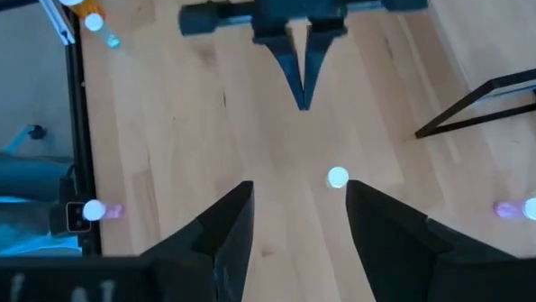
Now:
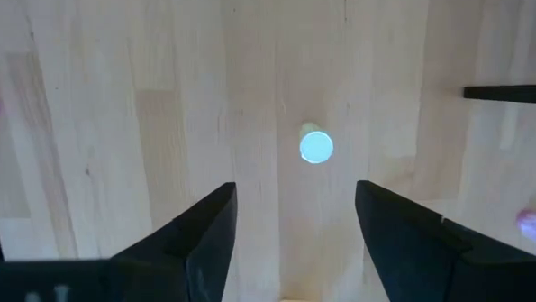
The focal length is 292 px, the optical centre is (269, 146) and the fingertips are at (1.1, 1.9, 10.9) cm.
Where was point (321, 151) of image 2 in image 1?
[341, 179]
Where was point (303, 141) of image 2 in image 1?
[329, 175]
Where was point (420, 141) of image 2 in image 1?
[403, 172]
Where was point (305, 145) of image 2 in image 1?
[331, 177]
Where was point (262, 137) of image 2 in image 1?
[301, 191]
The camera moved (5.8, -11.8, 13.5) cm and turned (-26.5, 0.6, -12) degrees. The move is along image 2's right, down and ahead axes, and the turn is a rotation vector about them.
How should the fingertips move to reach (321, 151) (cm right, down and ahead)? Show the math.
Match in image 1: (341, 179)
Lens distortion: small
Without the rotation = (341, 179) rotated by (26.5, -0.6, 12) degrees = (347, 56)
Shift in y = 56 - 151 = -95 px
Pixels from centre = 56 - 146 = -90 px
Depth = (focal length * move down - pixels from centre * move ahead) / shift = (292 * (-11.8) - (-90) * 13.5) / (-95) = (-3445.6 - (-1215)) / (-95) = -2230.6 / (-95) = 23.5 cm
Right of the camera = (x - centre x) * depth / focal length = (321 - 269) * 23.5 / 292 = 4.2 cm
Down from the camera = (y - centre y) * depth / focal length = (151 - 146) * 23.5 / 292 = 0.4 cm
Offset = (right, down, depth) - fingertips = (4.2, 0.4, 23.5) - (1.1, 1.9, 10.9) = (3.1, -1.5, 12.6) cm
Between the fingers? no
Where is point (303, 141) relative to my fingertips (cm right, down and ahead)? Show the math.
Match in image 1: (329, 175)
Lens distortion: small
Without the rotation = (329, 175) rotated by (26.5, -0.6, 12) degrees = (336, 49)
Shift in y = 49 - 141 = -92 px
Pixels from centre = 49 - 146 = -97 px
Depth = (focal length * move down - pixels from centre * move ahead) / shift = (292 * (-11.8) - (-97) * 13.5) / (-92) = (-3445.6 - (-1309.5)) / (-92) = -2136.1 / (-92) = 23.2 cm
Right of the camera = (x - centre x) * depth / focal length = (303 - 269) * 23.2 / 292 = 2.7 cm
Down from the camera = (y - centre y) * depth / focal length = (141 - 146) * 23.2 / 292 = -0.4 cm
Offset = (right, down, depth) - fingertips = (2.7, -0.4, 23.2) - (1.1, 1.9, 10.9) = (1.6, -2.3, 12.3) cm
Between the fingers? no
